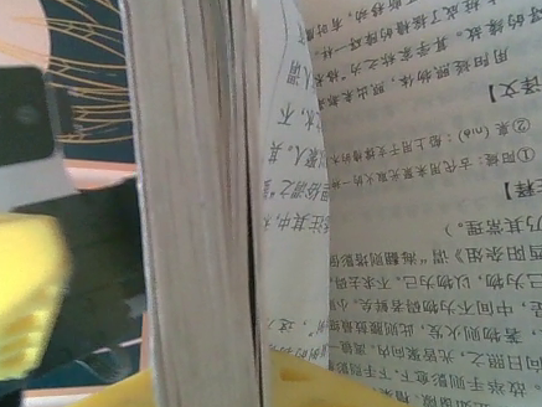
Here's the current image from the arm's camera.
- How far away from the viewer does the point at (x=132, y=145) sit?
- Estimated at 72.8 cm.
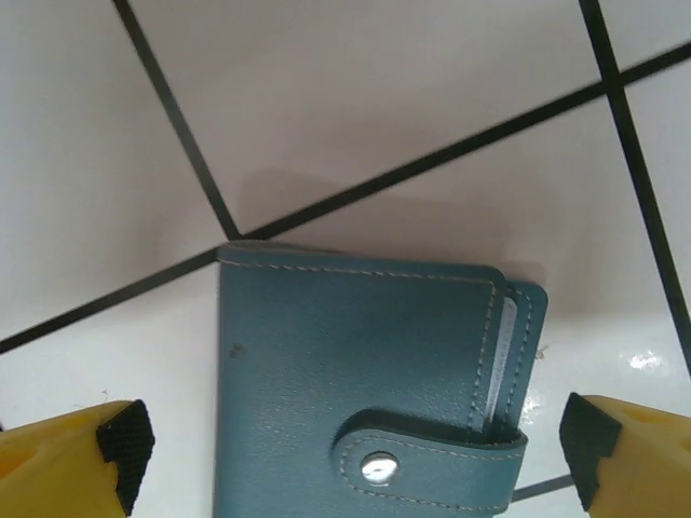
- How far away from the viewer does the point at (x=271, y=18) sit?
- Estimated at 10.2 cm.
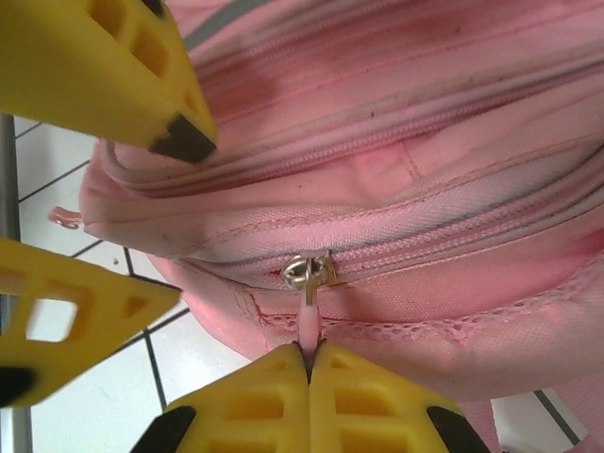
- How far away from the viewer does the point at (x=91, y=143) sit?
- Estimated at 37.8 cm.
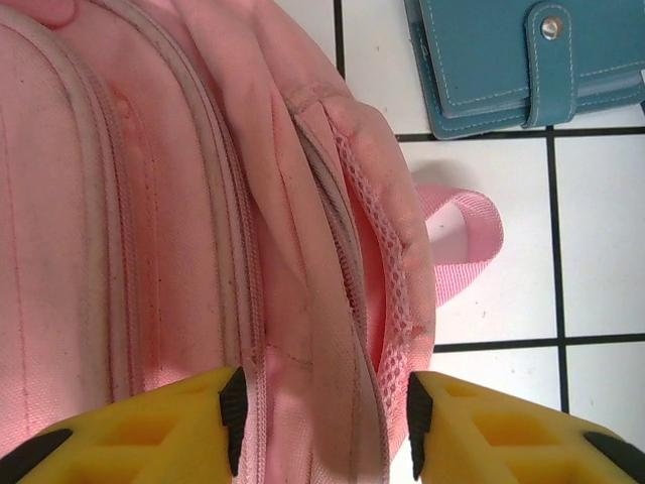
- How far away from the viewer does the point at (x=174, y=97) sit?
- Estimated at 11.9 cm.
